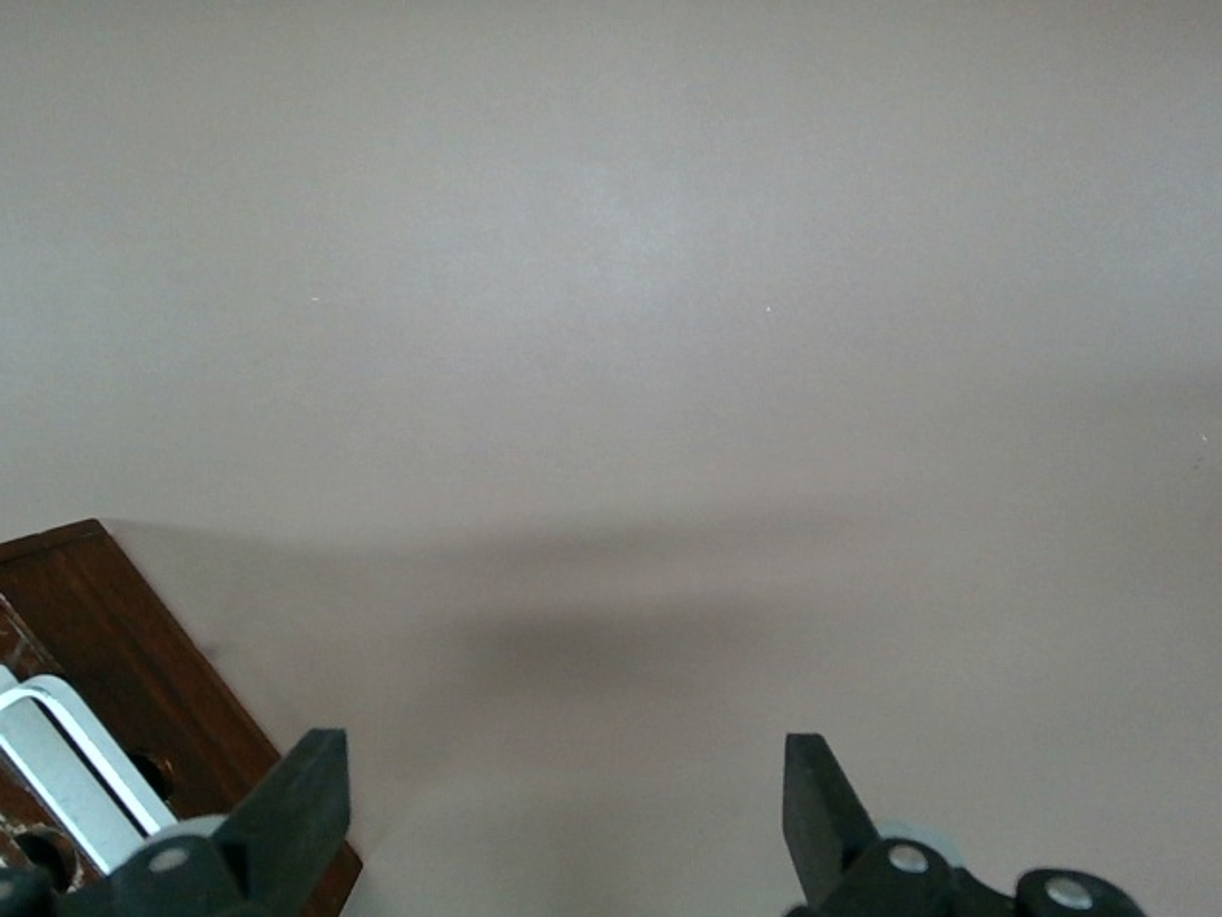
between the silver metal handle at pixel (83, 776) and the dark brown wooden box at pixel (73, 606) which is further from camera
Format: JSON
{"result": "dark brown wooden box"}
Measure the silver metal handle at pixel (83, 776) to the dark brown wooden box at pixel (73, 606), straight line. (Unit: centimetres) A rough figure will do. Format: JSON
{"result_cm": 13}
